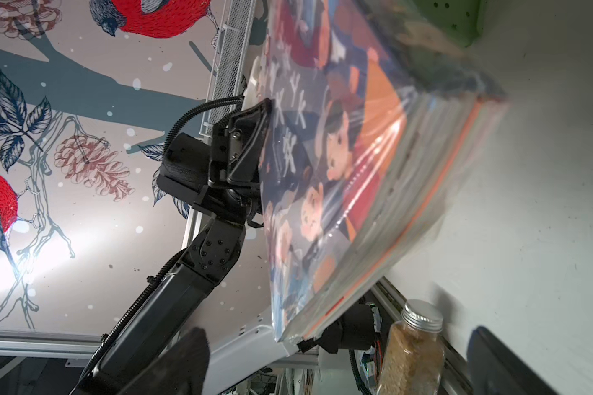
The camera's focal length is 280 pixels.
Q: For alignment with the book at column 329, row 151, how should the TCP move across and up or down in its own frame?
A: To center the book at column 329, row 151 on the tool axis, the gripper moves 0.2 centimeters left and 4.8 centimeters up.
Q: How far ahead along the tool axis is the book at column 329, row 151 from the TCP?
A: Only counting the approach direction, the book at column 329, row 151 is forward of the fingertip plane by 3.9 centimeters.
